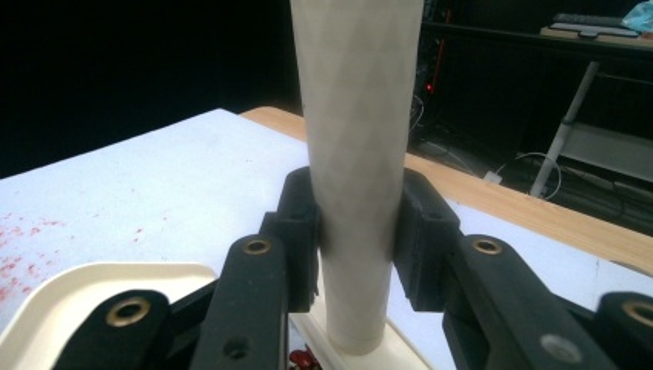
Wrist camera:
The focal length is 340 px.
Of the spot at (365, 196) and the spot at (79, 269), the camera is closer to the spot at (365, 196).
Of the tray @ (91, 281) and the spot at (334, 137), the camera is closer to the spot at (334, 137).
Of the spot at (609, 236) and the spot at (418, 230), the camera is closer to the spot at (418, 230).
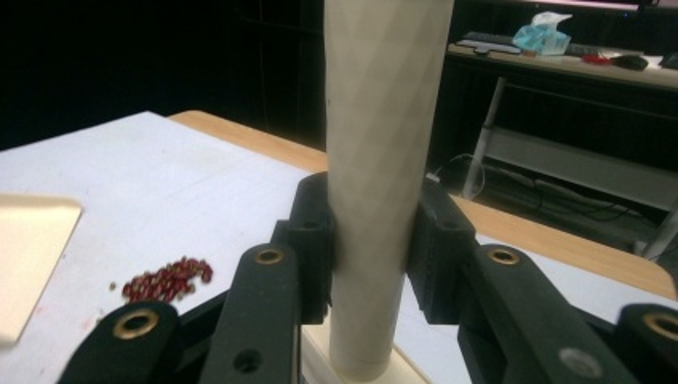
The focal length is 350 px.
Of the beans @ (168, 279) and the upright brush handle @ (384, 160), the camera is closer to the upright brush handle.
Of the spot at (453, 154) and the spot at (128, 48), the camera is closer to the spot at (128, 48).
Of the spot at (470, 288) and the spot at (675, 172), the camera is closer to the spot at (470, 288).
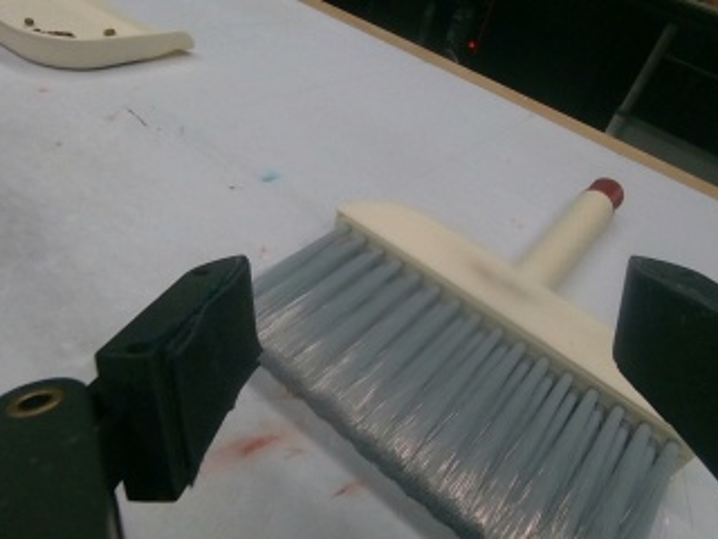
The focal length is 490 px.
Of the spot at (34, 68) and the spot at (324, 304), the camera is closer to the spot at (324, 304).
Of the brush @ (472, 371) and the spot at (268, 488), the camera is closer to the spot at (268, 488).
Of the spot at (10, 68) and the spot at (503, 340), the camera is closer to the spot at (503, 340).
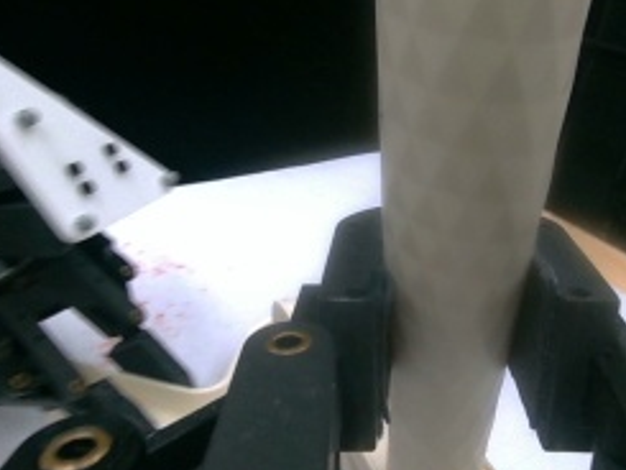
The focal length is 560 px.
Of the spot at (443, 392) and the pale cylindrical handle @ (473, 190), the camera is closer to the pale cylindrical handle @ (473, 190).
